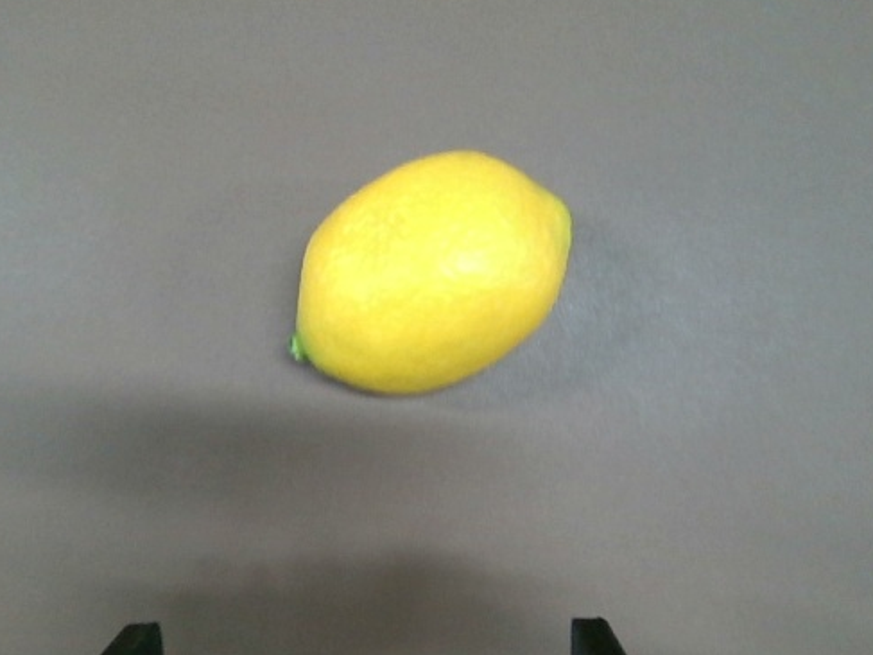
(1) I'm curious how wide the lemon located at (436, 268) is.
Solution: 7.0 centimetres
